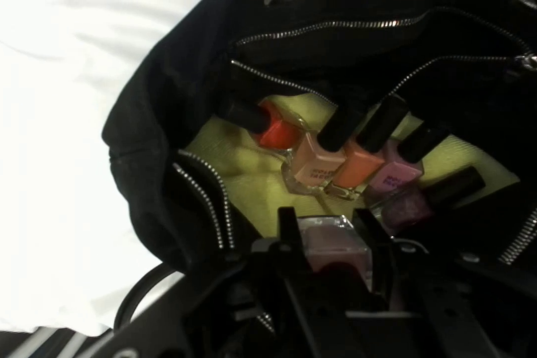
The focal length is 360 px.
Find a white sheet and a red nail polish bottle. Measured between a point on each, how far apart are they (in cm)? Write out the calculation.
White sheet: pixel (44, 256), depth: about 37.9 cm
Red nail polish bottle: pixel (274, 125), depth: about 24.4 cm
Gap in the image plane: about 26.0 cm
Depth gap = 37.9 - 24.4 = 13.5 cm
Distance = sqrt(gap in the image plane^2 + depth gap^2) = sqrt(26.0^2 + 13.5^2) = 29.3 cm
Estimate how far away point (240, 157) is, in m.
0.27
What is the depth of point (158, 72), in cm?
15.5
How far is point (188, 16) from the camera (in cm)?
15.8
